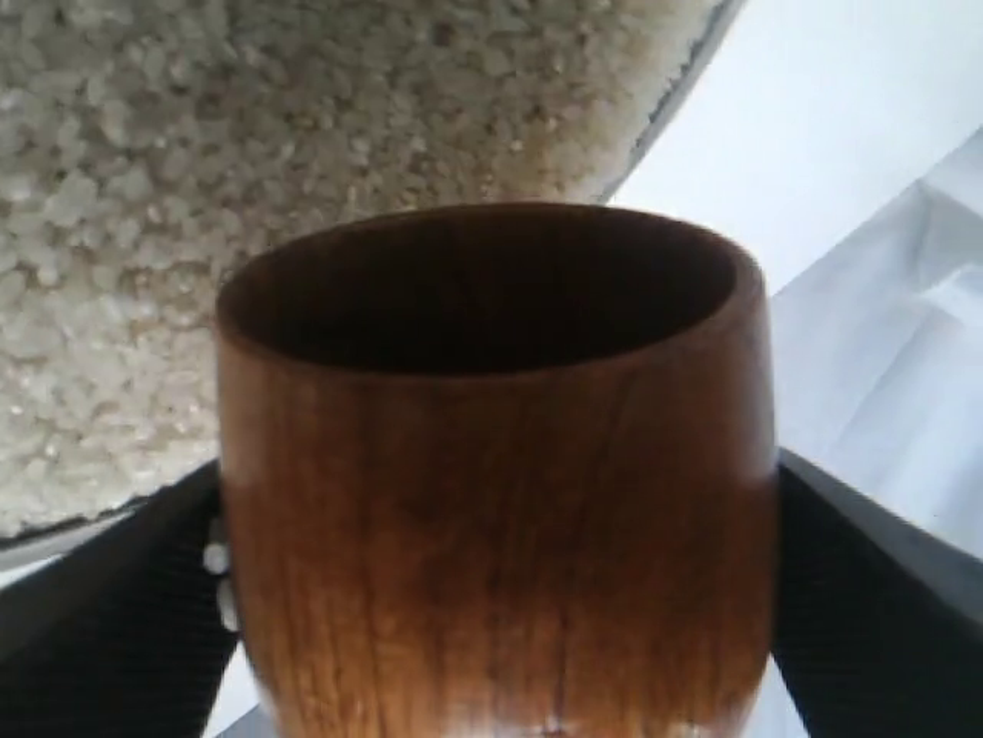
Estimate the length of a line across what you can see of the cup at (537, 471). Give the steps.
Actual span ≈ 6.5 cm
Opposite edges: (221, 471), (774, 471)
Apparent span = 774 − 221 = 553 px
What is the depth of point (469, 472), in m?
0.069
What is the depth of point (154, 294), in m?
0.120
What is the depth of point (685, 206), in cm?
28.9
